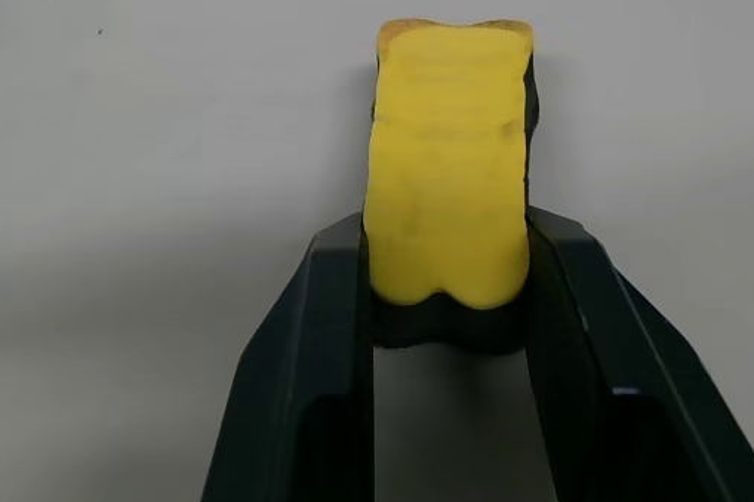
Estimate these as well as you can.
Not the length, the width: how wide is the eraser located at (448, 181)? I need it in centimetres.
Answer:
2.5 cm
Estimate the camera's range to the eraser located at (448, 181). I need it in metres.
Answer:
0.090 m
